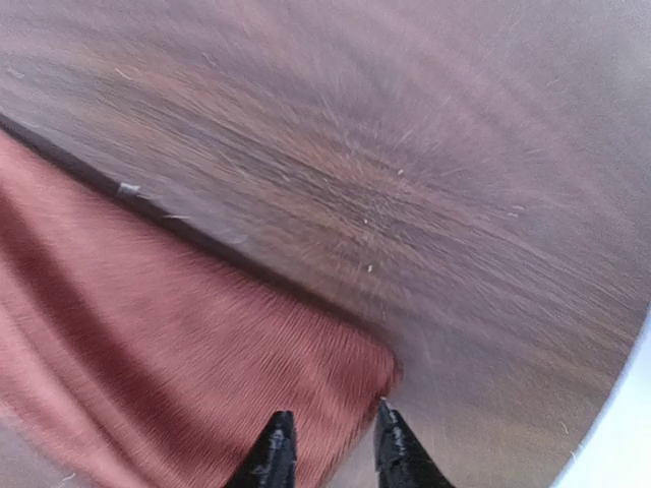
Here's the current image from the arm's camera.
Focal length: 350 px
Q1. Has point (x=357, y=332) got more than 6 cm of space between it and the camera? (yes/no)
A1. Yes

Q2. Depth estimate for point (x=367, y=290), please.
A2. 4.7 in

